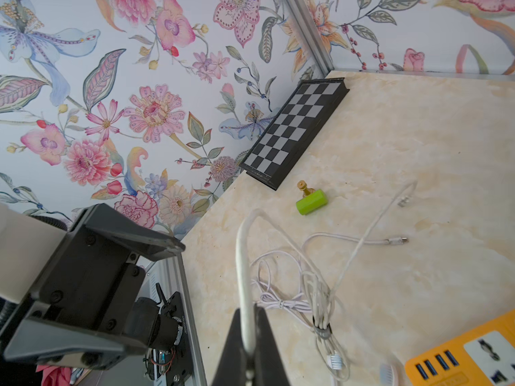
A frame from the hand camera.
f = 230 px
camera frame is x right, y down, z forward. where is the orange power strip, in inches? 8.9, 5.9, 8.4
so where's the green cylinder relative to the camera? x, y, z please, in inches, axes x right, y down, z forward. 5.3, 0.4, 17.7
